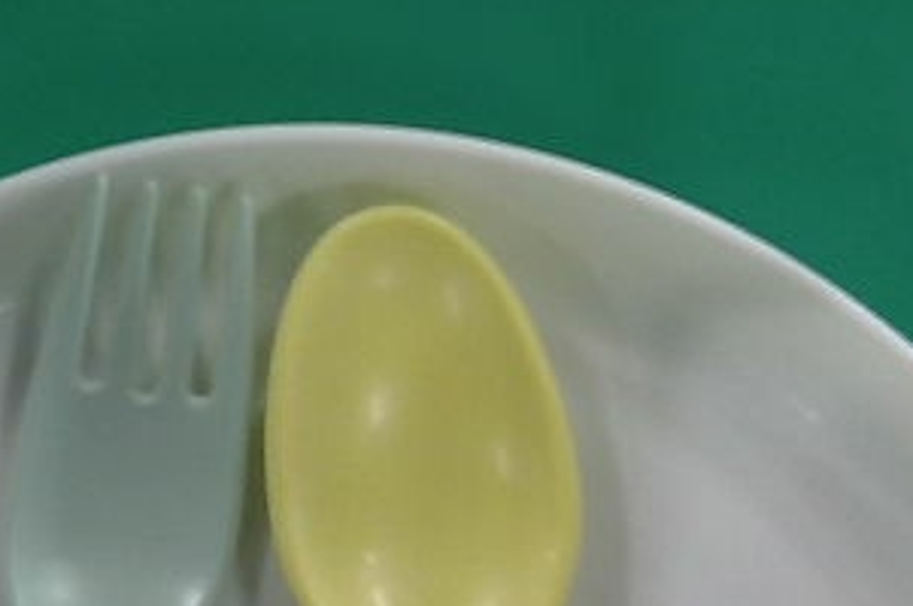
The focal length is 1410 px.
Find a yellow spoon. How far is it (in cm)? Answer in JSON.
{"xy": [420, 440], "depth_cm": 15.2}
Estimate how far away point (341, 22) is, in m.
0.17
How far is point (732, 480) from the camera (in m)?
0.16
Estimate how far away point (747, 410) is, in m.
0.16
